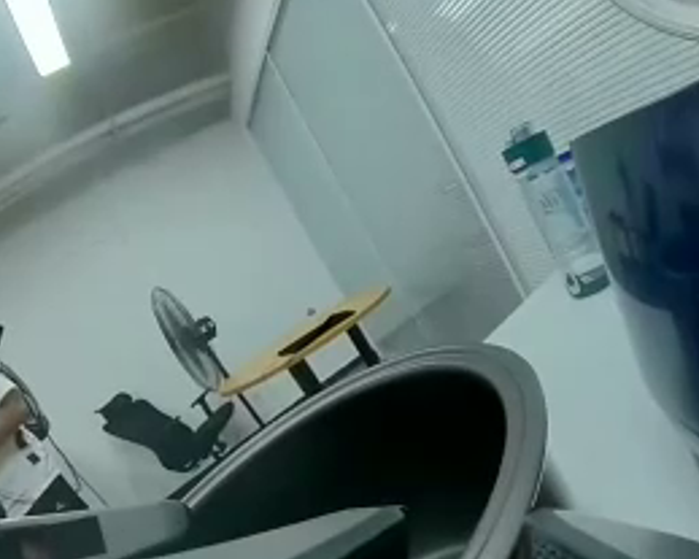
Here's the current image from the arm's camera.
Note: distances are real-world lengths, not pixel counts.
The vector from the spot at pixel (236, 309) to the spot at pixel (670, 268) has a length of 3.54 m.
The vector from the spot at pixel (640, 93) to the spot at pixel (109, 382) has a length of 3.87 m.
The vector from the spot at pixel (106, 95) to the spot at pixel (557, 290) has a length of 3.77 m.
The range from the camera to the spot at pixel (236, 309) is 3.49 m.
